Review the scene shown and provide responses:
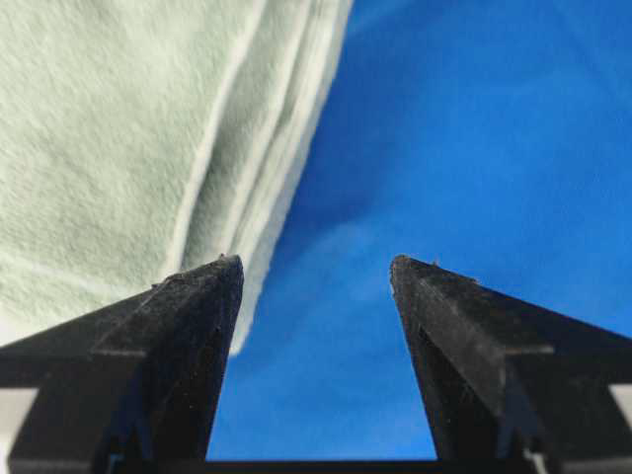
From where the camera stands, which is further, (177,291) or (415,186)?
(415,186)

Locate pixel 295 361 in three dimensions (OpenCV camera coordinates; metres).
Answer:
(-0.007, 0.049, 0.272)

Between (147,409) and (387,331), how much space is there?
7.58 inches

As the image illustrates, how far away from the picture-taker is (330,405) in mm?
270

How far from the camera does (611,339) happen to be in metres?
0.094

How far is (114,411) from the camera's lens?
7.7 cm

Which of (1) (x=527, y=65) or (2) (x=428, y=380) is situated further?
(1) (x=527, y=65)

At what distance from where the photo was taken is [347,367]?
271mm

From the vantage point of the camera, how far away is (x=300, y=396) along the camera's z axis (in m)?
0.270

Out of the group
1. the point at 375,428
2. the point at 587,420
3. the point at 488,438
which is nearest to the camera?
the point at 587,420

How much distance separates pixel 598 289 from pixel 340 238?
0.368ft

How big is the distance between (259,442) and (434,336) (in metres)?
0.166

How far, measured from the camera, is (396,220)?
0.908 feet

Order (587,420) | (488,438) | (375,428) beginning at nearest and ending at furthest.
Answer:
(587,420) → (488,438) → (375,428)

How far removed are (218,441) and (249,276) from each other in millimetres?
70

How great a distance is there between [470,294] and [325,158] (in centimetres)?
17.1

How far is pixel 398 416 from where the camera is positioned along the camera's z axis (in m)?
0.269

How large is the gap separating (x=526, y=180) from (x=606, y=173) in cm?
3.5

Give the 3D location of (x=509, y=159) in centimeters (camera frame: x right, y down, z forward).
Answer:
(8.6, -3.8, 27.9)

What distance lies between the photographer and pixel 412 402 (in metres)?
0.270

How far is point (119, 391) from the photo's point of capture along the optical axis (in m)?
0.079

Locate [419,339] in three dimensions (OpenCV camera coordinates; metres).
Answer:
(0.022, 0.019, 0.135)

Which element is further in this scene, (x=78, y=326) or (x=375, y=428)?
(x=375, y=428)
